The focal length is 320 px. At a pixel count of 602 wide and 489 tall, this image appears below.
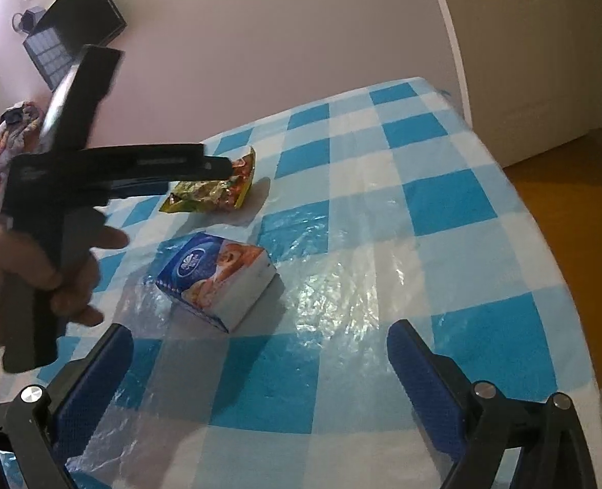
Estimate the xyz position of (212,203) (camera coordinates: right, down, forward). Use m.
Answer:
(-0.079, -0.037, 0.274)

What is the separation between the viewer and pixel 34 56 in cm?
108.1

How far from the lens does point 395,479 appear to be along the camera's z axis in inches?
3.77

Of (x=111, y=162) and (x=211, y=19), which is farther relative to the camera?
(x=211, y=19)

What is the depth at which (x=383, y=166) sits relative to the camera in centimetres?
24.9

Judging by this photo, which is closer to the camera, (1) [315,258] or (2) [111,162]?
(2) [111,162]

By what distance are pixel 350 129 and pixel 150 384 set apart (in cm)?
29.9

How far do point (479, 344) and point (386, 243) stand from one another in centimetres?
8.6

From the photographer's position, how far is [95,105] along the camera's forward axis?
14.4cm

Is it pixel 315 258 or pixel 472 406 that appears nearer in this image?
pixel 472 406

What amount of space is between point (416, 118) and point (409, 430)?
11.02 inches

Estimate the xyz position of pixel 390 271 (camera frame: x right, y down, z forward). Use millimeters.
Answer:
(51, 15, 174)

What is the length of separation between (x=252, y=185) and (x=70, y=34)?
166.8 cm

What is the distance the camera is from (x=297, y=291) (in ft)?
0.62

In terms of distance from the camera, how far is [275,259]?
0.22m

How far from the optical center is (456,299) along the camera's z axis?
14.5 cm

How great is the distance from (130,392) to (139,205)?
29.8 centimetres

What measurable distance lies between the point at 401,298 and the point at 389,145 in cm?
16.3

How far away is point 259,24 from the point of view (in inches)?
43.14

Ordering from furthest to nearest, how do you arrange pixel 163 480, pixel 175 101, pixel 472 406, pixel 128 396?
pixel 175 101, pixel 128 396, pixel 163 480, pixel 472 406

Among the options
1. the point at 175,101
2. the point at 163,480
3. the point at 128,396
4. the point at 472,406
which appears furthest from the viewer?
the point at 175,101

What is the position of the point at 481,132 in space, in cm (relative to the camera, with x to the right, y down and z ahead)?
(63.8, -37.8, 91.8)

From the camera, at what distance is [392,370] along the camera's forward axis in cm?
13.3
